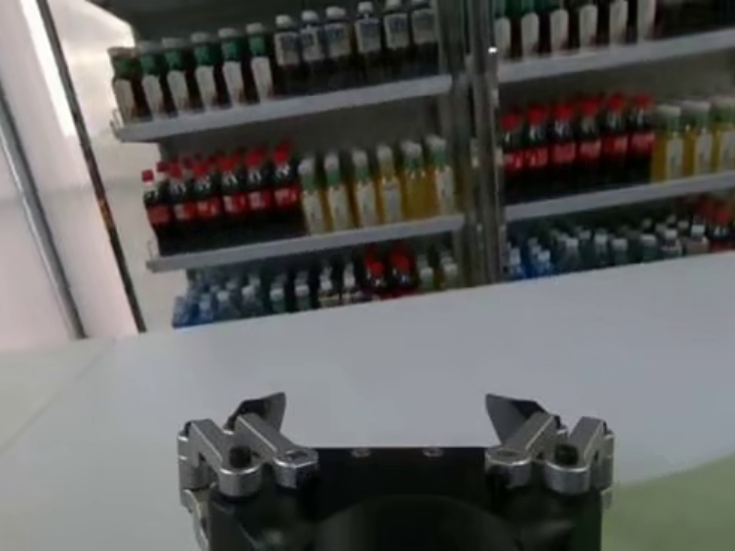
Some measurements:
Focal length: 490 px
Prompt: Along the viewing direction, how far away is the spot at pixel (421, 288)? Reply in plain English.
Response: Maybe 4.6 ft.

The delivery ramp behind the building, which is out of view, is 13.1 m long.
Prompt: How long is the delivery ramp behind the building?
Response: The delivery ramp is 13.1 m long.

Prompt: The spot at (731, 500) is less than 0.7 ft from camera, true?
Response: No.

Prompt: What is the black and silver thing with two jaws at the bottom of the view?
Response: A robotic gripper

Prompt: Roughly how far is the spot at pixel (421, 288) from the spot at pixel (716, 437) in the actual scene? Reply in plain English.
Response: I'd say 3.5 ft.

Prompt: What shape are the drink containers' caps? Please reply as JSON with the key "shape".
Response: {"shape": "round"}

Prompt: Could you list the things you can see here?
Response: I can see shelves of bottled drinks, a white surface, a black and silver gripper, and a patch of green at the lower right.

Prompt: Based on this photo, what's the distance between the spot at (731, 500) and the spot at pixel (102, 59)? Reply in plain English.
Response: It comes to 6.6 ft.

